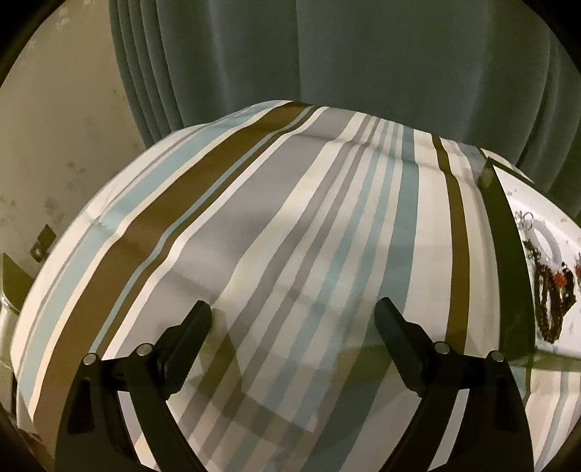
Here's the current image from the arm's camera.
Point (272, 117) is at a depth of 293 mm.
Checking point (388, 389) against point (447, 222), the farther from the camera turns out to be point (447, 222).
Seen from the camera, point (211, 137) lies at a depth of 251 mm.
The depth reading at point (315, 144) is 223 mm.
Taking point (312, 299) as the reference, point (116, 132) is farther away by 790 mm.
